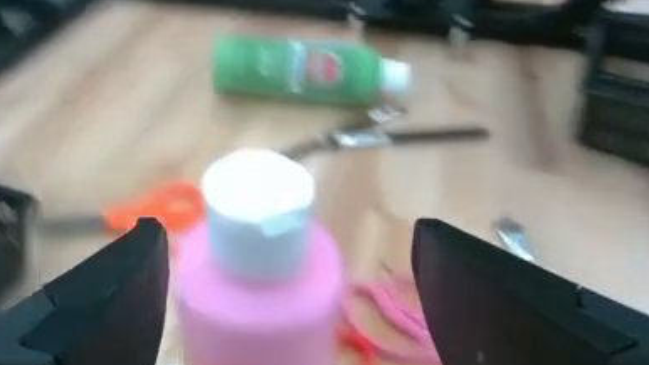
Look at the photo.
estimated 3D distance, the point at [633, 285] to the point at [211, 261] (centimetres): 29
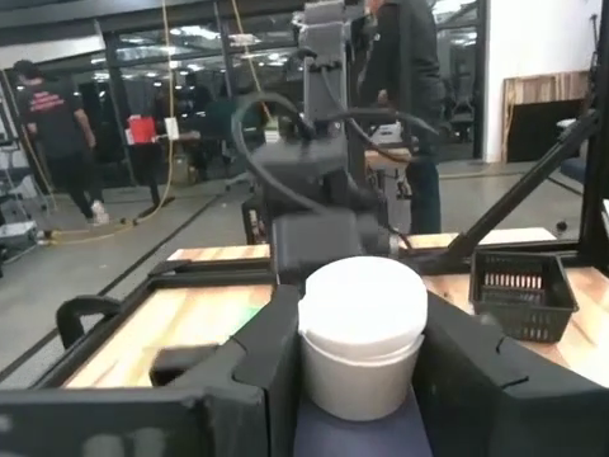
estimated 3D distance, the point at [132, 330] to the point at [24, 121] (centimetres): 406
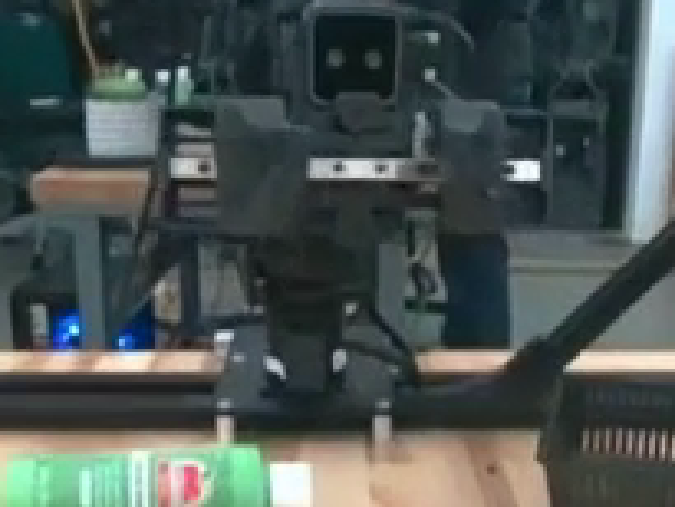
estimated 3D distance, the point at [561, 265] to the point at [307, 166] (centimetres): 336
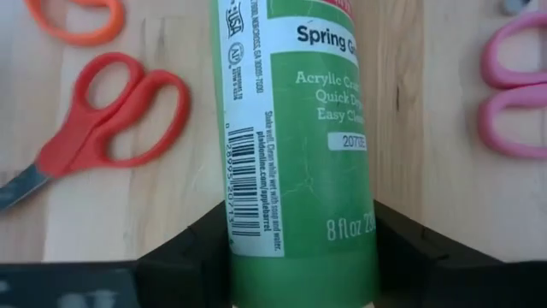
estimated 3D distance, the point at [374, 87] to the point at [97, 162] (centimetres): 13
